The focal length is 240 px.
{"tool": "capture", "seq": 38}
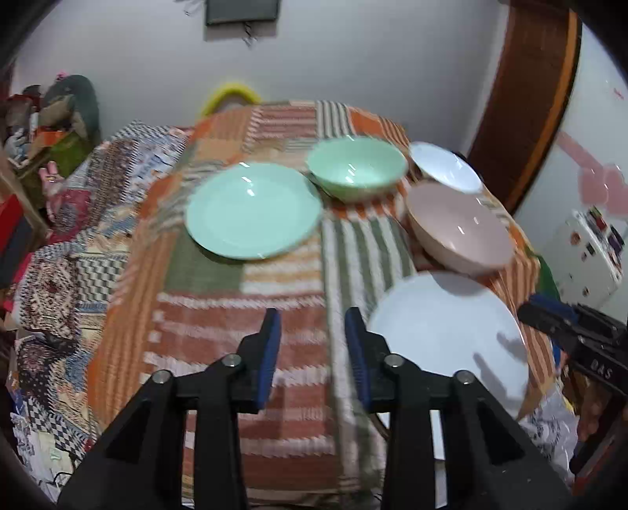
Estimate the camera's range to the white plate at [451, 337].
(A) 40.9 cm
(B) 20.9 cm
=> B
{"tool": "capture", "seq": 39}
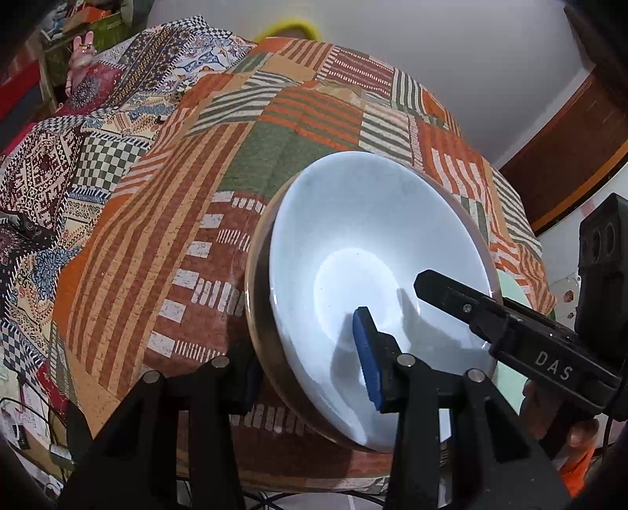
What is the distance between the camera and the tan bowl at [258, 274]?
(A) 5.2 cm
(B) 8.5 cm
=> B
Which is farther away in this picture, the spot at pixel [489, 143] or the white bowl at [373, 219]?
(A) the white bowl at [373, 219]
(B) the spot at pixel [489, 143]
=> B
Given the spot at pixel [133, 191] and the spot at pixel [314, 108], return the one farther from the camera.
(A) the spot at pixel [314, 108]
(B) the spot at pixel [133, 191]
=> A
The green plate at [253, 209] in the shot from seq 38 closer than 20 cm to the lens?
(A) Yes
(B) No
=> B
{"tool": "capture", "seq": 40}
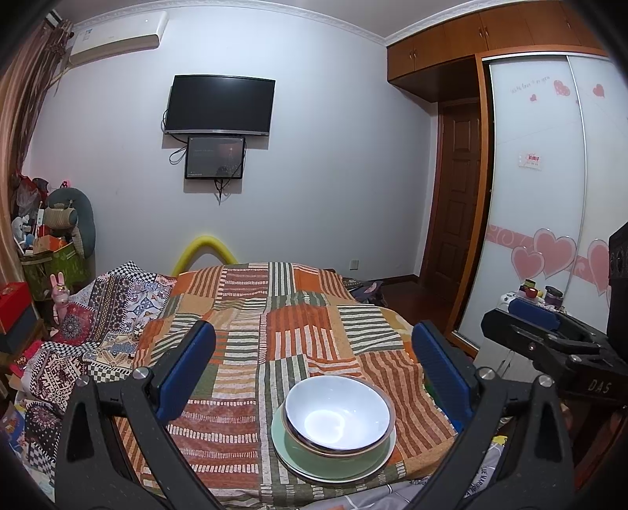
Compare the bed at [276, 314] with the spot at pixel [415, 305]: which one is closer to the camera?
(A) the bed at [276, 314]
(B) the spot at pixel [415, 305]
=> A
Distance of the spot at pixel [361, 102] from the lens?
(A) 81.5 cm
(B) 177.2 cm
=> B
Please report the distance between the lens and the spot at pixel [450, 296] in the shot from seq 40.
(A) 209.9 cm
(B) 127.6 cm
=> A
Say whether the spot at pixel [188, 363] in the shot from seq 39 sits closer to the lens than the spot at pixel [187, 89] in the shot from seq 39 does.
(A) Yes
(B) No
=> A
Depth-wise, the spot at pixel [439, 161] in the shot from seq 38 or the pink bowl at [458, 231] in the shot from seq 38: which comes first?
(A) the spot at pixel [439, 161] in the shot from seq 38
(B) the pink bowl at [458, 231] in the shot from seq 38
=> B
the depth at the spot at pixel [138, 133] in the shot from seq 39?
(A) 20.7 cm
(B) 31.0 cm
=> B
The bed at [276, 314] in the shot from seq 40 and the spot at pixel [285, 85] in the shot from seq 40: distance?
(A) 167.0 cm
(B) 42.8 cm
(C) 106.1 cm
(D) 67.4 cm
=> A
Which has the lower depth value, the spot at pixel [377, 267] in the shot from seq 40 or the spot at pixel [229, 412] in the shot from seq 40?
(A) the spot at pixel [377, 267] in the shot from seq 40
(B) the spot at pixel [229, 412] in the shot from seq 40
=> B
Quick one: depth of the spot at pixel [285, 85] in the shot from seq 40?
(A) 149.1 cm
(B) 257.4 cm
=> A
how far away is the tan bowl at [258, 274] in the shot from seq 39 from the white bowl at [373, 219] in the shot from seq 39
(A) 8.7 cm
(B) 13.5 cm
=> A
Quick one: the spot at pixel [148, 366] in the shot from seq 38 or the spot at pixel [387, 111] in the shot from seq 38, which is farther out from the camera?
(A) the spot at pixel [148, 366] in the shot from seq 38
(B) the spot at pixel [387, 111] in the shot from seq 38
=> B
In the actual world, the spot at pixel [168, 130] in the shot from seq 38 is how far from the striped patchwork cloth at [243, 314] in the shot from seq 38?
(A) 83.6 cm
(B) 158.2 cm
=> A
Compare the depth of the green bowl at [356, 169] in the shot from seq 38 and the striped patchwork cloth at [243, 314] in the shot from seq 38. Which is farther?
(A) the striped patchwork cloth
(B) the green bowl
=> B
